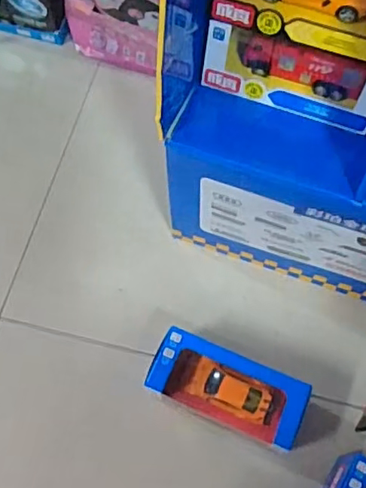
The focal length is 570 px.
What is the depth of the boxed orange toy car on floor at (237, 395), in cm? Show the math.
Opposite edges: (154, 356), (302, 420)
Physical size ≈ 18.1 cm
Size in the image = sqrt((302 - 154)^2 + (420 - 356)^2) = 161 px
Distance = focal length * physical size / size in the image = 570 * 18.1 / 161 = 64.1 cm
